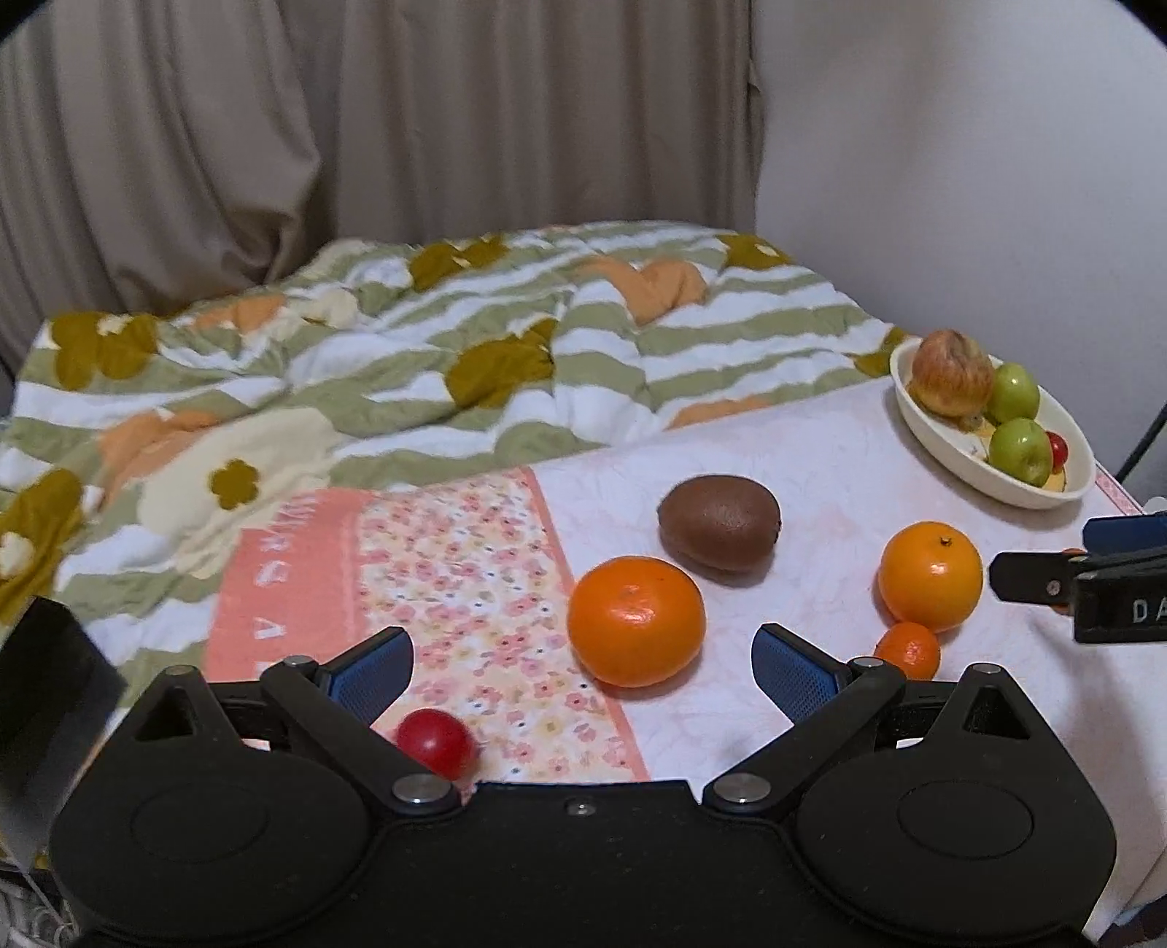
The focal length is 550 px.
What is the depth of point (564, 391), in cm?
61.6
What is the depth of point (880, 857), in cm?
4.3
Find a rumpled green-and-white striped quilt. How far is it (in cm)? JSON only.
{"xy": [409, 351], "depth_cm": 74.8}
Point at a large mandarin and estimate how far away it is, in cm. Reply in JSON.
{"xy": [637, 620], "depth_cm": 21.1}
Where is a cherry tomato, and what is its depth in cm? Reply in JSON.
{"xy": [436, 742], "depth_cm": 18.9}
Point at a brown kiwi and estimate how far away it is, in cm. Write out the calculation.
Location: (720, 522)
Edge pixels: (659, 506), (777, 535)
Size in the image = √((777 − 659)² + (535 − 506)²) = 122 px
Actual size ≈ 6.1 cm
Depth = focal length × actual size ÷ size in the image = 550 × 6.1 ÷ 122 = 27.5 cm
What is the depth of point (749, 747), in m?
0.208
